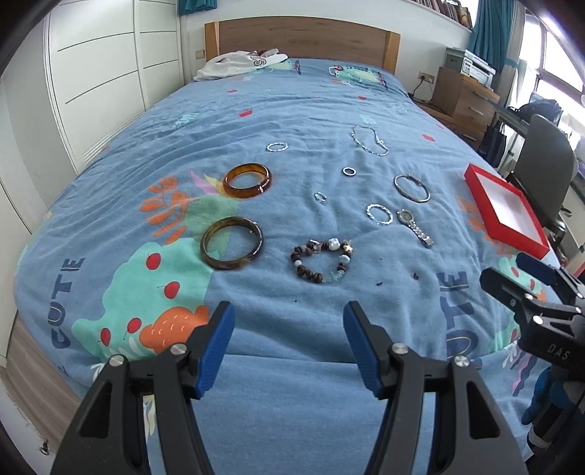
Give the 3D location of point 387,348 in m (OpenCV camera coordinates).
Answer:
(0.037, 0.039, 0.074)

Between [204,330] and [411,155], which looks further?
[411,155]

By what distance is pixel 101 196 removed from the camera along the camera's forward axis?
0.33 metres

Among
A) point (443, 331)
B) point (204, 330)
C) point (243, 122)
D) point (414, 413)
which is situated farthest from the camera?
point (243, 122)

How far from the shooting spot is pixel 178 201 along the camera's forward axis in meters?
0.30

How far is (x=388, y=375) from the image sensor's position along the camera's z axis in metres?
0.06

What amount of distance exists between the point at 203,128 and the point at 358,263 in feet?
1.48

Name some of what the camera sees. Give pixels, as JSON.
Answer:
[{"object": "metal link band", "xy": [415, 227]}, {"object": "amber translucent bangle", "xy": [247, 180]}, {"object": "thin silver hoop bangle", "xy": [411, 187]}, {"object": "silver chain necklace", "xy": [369, 141]}, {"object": "small twisted silver bracelet", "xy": [276, 147]}, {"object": "dark olive-brown bangle", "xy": [231, 247]}]

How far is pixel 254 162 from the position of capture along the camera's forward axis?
1.174ft

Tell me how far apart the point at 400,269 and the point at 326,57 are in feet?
5.99

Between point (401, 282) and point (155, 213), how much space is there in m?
0.34

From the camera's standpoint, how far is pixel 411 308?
0.21 metres

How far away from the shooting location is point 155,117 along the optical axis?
0.58 metres

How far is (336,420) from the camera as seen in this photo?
0.14 meters

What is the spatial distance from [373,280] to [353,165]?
0.22 m

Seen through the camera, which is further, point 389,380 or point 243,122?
point 243,122

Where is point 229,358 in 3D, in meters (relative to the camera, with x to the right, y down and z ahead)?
(-0.052, 0.096, 0.170)

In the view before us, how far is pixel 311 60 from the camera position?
112.6cm
